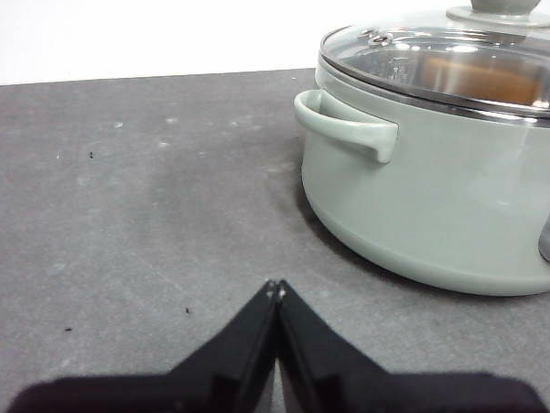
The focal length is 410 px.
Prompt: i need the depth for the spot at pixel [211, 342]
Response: 9.1 cm

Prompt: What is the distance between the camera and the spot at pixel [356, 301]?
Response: 28.5 cm

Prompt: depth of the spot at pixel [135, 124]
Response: 52.8 cm

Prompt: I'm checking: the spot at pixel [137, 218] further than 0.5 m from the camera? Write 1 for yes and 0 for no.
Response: 0

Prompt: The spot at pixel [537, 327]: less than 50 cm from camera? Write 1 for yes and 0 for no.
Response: 1

